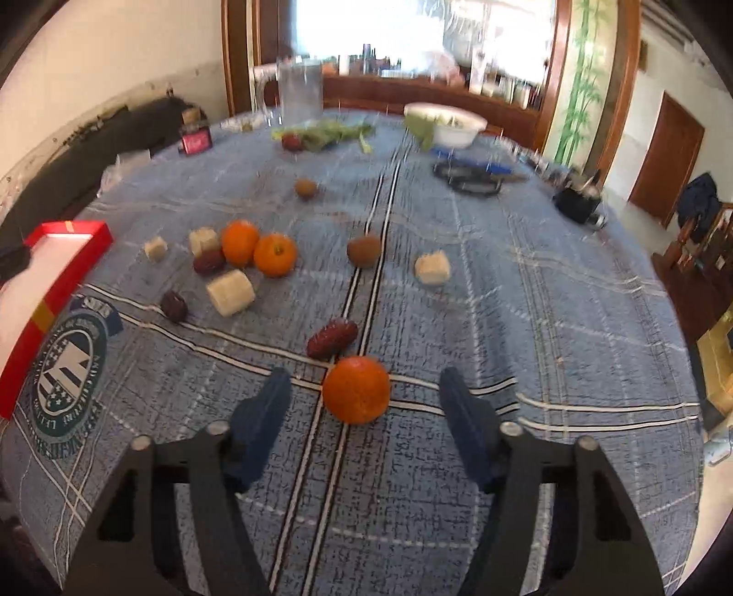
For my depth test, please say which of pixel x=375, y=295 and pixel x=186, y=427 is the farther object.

Pixel x=375, y=295.

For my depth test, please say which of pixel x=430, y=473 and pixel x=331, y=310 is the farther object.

Pixel x=331, y=310.

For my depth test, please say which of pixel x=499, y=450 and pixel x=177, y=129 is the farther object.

Pixel x=177, y=129.

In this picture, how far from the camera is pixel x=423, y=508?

105 millimetres.

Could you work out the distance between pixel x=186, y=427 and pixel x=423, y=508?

132 millimetres.

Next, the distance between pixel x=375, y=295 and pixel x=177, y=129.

1399 millimetres.

